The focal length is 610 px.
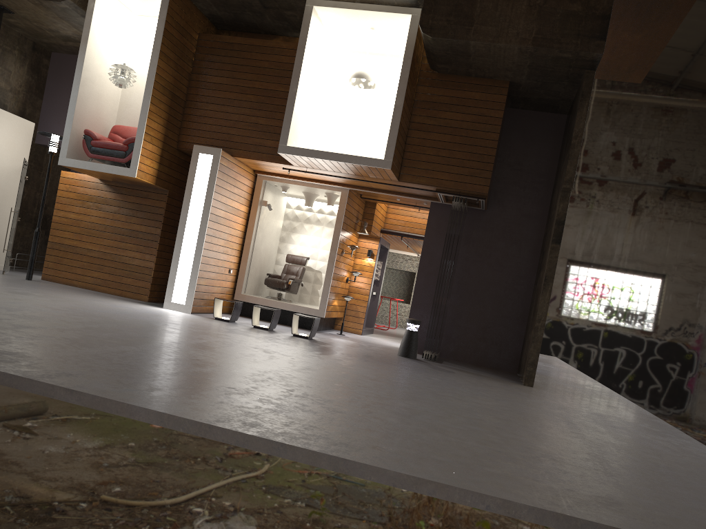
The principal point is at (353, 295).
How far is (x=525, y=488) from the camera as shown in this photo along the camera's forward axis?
3.74m

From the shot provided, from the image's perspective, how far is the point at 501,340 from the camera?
467 inches

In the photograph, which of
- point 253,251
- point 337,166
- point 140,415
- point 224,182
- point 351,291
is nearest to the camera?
point 140,415

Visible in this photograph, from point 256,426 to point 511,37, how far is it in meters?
7.70

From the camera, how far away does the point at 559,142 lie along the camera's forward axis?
1174 cm

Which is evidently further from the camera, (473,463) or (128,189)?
(128,189)

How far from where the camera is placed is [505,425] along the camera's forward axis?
5816 millimetres

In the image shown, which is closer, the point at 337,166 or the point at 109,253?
the point at 337,166

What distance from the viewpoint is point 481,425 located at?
18.3 feet

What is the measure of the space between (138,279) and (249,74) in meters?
4.52

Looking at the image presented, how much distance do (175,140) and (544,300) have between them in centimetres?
748

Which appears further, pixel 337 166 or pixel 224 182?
pixel 224 182

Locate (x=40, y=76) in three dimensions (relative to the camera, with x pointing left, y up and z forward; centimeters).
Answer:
(711, 497, 1389)

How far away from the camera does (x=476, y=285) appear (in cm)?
1199

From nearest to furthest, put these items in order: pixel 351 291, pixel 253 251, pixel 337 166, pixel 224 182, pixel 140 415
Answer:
pixel 140 415
pixel 337 166
pixel 224 182
pixel 253 251
pixel 351 291

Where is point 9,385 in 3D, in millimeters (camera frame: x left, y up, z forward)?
(2324, -613, 4138)

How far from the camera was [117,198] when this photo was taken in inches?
478

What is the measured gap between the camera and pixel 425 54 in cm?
1093

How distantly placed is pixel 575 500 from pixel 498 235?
8.72 meters

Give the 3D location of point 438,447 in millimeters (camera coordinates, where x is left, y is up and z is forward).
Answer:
(-616, -1095, 4385)

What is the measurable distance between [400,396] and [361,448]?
2448 mm

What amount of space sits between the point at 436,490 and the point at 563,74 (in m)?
8.45

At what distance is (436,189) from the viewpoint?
1099 centimetres
